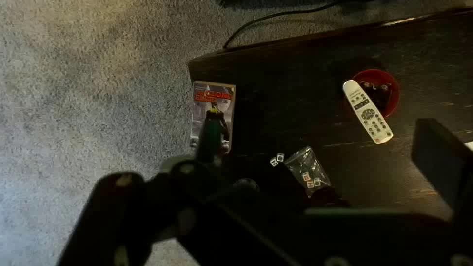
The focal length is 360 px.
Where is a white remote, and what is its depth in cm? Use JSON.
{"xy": [368, 112], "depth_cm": 78.1}
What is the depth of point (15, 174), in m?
1.61
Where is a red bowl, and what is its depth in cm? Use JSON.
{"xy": [392, 97], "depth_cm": 79.2}
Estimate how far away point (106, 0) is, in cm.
136.6
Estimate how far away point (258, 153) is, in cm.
93.7
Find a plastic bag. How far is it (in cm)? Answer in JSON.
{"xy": [308, 169], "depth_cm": 92.0}
